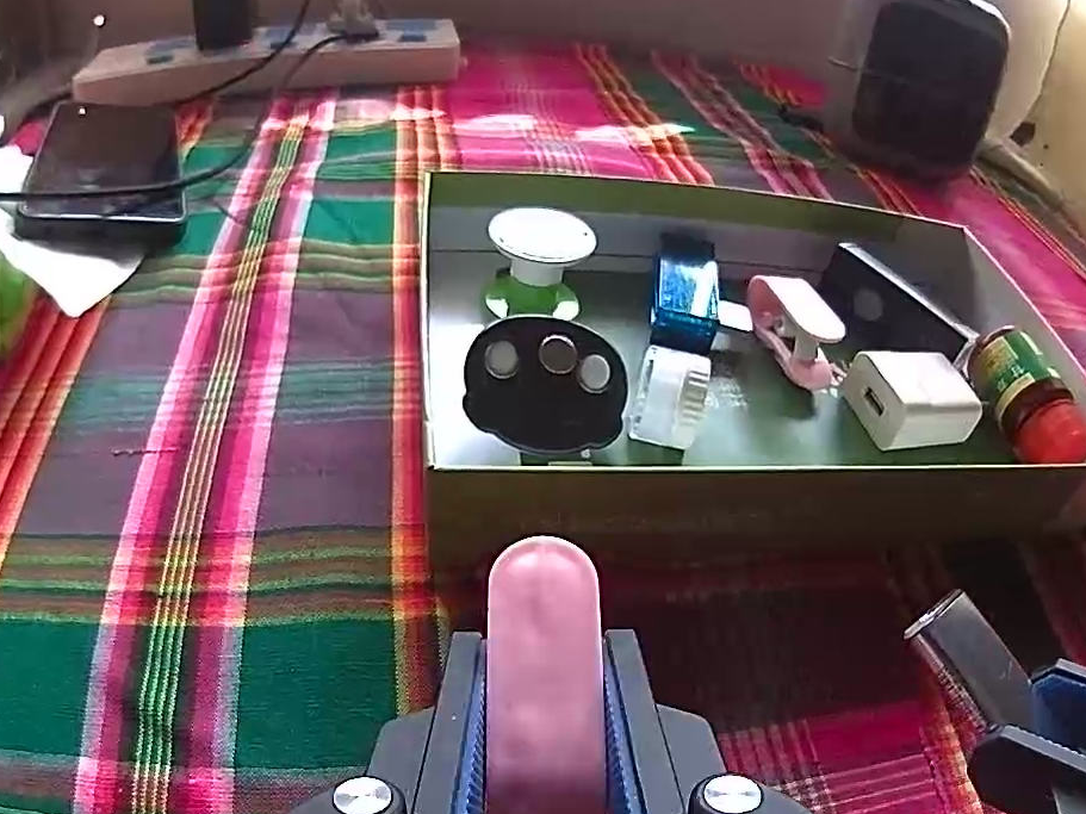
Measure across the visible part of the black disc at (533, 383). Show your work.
Actual size ≈ 4.6 cm
Opposite edges: (464, 381), (628, 387)
Size in pixels = √((628 − 464)² + (387 − 381)²) = 164 px
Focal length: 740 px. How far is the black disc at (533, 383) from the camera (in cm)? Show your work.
Distance = focal length × actual size / size in pixels = 740 × 4.6 / 164 = 20.8 cm
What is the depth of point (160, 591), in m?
0.168
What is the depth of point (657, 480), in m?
0.164
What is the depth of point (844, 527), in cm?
18.8
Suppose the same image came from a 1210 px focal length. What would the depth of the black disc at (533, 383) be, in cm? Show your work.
Distance = focal length × actual size / size in pixels = 1210 × 4.6 / 164 = 33.9 cm
